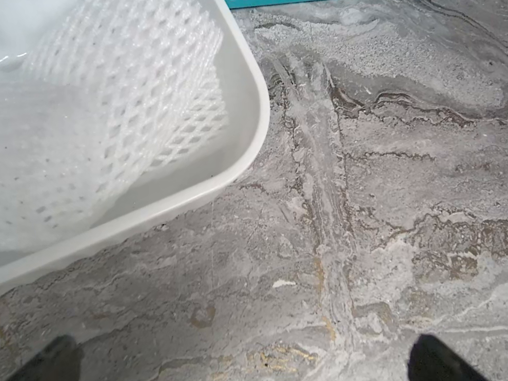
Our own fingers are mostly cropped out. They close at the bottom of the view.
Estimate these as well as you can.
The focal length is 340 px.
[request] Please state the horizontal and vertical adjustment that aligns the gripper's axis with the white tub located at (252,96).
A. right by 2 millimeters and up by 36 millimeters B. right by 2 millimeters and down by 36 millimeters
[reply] A.
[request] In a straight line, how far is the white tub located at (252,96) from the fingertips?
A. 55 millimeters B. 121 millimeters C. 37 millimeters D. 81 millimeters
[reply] B.
